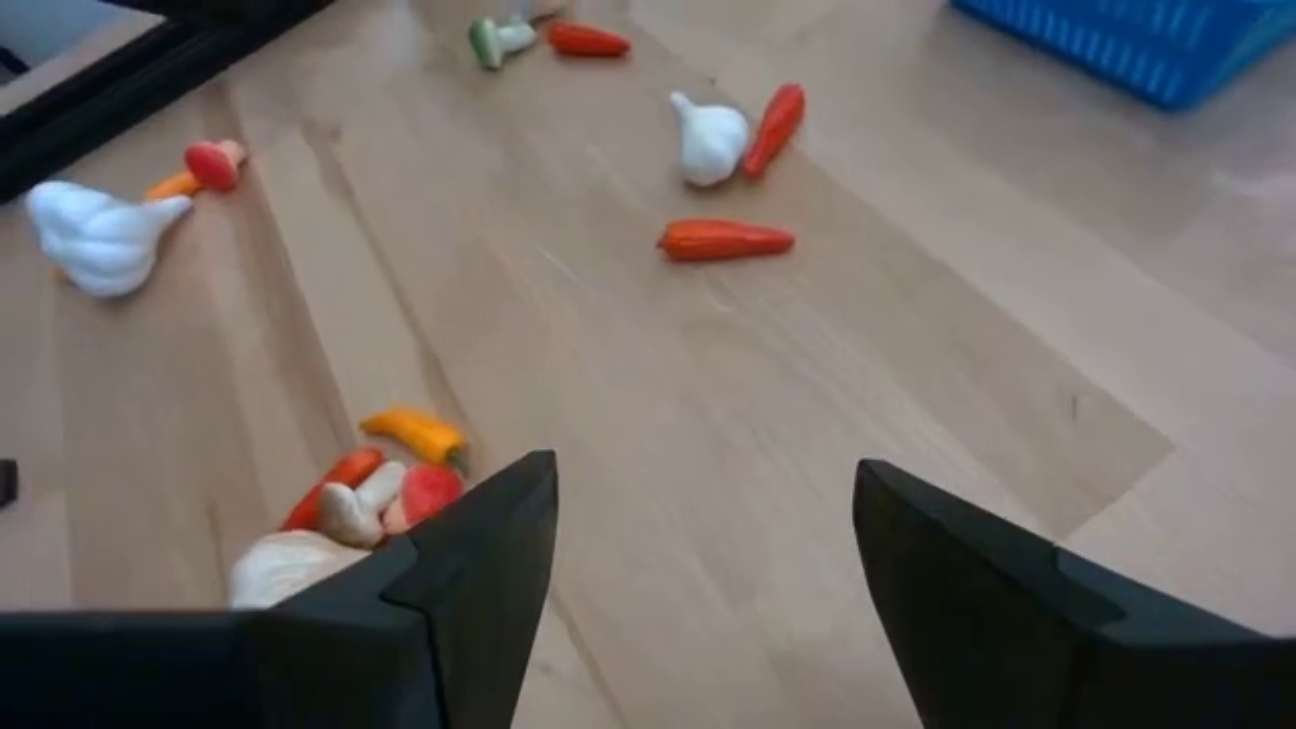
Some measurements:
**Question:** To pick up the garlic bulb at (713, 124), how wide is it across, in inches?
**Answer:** Maybe 1.2 in.

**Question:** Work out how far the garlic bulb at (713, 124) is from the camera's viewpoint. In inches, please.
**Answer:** Looks like 11.2 in.

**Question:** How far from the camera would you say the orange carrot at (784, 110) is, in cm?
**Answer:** Around 29.9 cm.

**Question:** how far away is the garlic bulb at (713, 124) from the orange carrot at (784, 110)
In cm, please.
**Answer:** It comes to 3.9 cm.

